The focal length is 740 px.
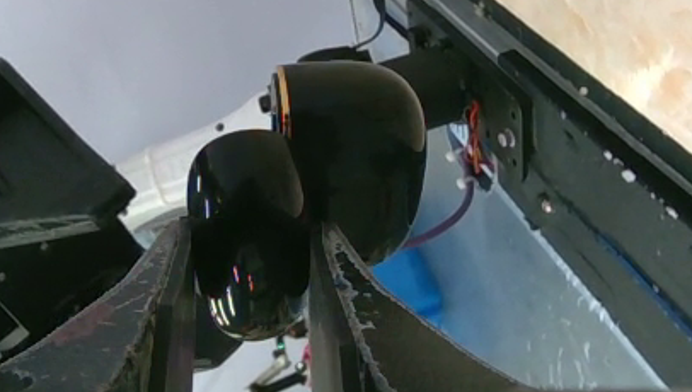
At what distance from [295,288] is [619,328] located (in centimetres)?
38.8

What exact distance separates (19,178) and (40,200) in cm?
1.5

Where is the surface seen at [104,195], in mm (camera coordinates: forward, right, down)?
(181, -61, 0)

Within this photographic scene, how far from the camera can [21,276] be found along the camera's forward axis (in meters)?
0.25

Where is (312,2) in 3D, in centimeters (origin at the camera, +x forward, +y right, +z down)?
(84.6, -4.0, -22.6)

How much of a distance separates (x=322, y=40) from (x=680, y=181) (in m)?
0.57

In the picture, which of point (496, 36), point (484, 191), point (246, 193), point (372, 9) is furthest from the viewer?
point (372, 9)

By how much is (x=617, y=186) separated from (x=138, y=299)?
0.38m

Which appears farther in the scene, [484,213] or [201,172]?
[484,213]

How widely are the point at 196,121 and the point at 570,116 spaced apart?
1.771 feet

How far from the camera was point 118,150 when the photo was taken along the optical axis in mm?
876

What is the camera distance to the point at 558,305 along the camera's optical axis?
0.56 m

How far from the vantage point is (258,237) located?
5.00 inches

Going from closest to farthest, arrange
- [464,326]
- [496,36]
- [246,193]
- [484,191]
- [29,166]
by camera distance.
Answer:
[246,193] < [29,166] < [496,36] < [484,191] < [464,326]

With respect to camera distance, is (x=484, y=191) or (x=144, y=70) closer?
(x=484, y=191)

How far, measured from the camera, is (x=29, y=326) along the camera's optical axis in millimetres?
254

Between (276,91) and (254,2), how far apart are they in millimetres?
715

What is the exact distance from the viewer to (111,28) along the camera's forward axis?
2.587 ft

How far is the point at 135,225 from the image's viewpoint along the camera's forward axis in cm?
57.4

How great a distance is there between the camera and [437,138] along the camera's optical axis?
0.72 metres

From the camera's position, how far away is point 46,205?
0.18m

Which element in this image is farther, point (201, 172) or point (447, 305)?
point (447, 305)

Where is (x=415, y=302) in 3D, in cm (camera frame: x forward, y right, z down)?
(89.2, 7.8, 12.3)
